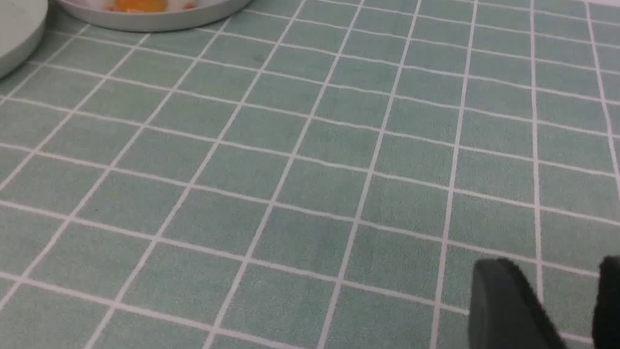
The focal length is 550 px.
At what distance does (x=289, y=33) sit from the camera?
44.3 centimetres

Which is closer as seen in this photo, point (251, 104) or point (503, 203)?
point (503, 203)

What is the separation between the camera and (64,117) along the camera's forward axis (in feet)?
1.182

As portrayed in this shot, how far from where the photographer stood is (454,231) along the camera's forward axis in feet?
0.975

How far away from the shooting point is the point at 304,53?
1.385ft

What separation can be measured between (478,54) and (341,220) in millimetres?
208

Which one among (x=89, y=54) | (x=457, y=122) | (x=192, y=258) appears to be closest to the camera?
(x=192, y=258)

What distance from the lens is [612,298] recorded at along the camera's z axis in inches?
3.99

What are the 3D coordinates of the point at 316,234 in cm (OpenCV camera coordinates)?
(0.3, 3.2, 29.4)

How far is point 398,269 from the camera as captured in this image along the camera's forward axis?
27.8 cm

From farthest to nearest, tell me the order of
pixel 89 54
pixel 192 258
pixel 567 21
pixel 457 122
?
pixel 567 21, pixel 89 54, pixel 457 122, pixel 192 258

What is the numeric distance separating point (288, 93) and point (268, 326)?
18.1 centimetres

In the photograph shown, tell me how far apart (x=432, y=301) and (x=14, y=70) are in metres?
0.325

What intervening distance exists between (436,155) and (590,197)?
0.301 feet

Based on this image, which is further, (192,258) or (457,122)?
(457,122)

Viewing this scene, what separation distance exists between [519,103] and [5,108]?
1.125ft

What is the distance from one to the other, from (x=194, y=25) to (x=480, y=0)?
0.254m

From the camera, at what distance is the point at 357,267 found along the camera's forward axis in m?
0.279

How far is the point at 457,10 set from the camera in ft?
1.569

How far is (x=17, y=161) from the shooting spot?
1.082ft

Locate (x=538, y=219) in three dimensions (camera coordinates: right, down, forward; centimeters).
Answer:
(12.8, 2.5, 30.4)

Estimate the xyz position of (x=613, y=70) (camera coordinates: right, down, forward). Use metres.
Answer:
(0.232, -0.079, 0.413)
